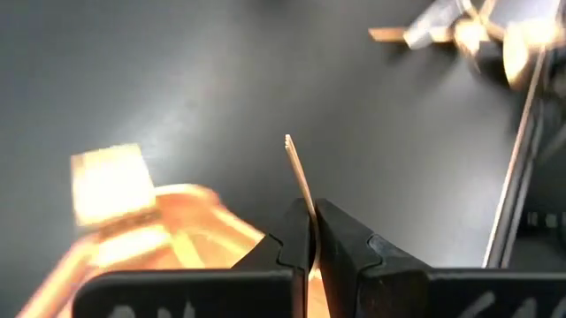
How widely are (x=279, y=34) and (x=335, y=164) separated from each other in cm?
11.8

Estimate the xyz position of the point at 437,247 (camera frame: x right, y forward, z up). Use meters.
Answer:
(0.128, 0.241, -0.073)

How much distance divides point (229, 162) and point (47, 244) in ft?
0.397

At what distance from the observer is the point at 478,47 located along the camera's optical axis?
291 mm

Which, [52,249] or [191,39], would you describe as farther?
[191,39]

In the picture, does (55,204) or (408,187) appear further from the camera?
(408,187)

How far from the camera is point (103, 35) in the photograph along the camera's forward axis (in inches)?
7.94

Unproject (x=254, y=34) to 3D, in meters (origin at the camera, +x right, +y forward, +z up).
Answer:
(-0.026, 0.231, 0.103)

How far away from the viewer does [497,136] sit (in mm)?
279

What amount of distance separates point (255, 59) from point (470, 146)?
214 millimetres

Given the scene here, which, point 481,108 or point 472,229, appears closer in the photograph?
point 472,229

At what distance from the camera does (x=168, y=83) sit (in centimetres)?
20.7

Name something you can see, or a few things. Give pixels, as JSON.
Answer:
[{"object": "thin gold stick", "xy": [299, 177]}]

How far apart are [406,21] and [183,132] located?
231 mm

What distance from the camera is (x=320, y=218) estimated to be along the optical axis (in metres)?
0.088

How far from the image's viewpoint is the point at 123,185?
18.6cm

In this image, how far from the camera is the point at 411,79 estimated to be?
0.263 meters

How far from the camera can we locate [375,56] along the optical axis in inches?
10.13
